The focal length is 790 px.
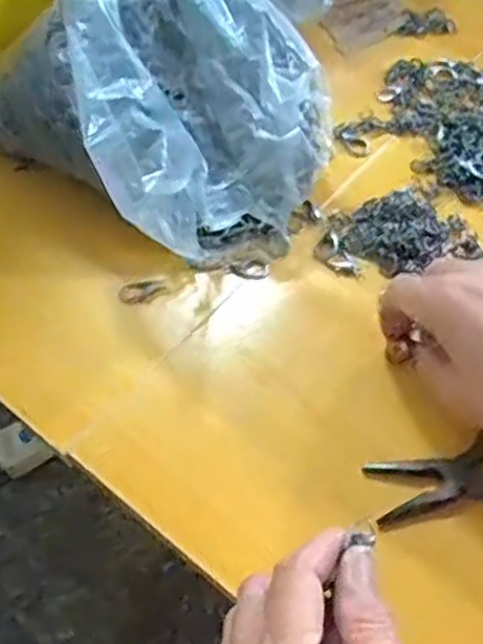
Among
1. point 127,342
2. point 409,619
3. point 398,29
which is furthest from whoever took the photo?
point 398,29

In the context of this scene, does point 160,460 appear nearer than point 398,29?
Yes

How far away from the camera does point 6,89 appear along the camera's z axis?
49.7 centimetres

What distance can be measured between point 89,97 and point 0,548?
0.64 m

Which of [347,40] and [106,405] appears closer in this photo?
[106,405]

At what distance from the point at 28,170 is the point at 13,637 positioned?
57.0 centimetres

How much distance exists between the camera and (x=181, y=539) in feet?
1.26

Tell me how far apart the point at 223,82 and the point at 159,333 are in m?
0.15

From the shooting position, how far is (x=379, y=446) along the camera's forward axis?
403 mm

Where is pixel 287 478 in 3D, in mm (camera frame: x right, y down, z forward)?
(23, 77, 393)

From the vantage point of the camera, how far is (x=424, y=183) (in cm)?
50.9

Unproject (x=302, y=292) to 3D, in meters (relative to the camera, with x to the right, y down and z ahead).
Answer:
(0.036, -0.018, 0.468)

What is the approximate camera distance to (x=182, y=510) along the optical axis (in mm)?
391

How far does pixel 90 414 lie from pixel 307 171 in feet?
0.65

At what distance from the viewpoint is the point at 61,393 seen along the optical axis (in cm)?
43.8

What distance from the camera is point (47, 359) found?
454mm

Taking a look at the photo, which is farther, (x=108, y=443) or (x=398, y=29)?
(x=398, y=29)

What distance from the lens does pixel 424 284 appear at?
369mm

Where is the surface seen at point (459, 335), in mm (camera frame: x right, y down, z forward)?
(99, 6, 354)

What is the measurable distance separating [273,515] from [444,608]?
0.09 m

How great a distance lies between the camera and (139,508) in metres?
0.39

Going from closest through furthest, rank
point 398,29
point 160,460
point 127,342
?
point 160,460 → point 127,342 → point 398,29

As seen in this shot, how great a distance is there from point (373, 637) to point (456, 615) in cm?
9.0
